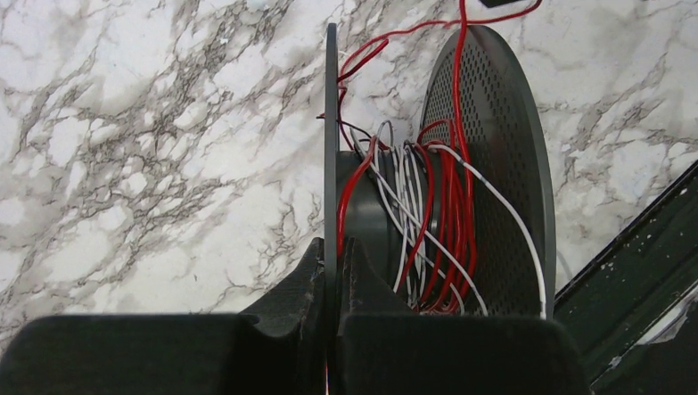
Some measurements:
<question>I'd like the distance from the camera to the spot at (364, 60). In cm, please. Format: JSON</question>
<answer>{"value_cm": 37.0}</answer>
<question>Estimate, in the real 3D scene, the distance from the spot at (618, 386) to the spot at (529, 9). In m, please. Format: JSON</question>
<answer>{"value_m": 0.341}</answer>
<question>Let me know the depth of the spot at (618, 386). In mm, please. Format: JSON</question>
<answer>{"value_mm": 315}</answer>
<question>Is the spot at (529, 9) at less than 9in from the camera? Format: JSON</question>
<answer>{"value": false}</answer>
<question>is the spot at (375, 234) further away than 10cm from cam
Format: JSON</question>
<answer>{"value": true}</answer>
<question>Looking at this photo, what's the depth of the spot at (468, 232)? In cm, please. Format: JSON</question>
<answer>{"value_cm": 15.4}</answer>
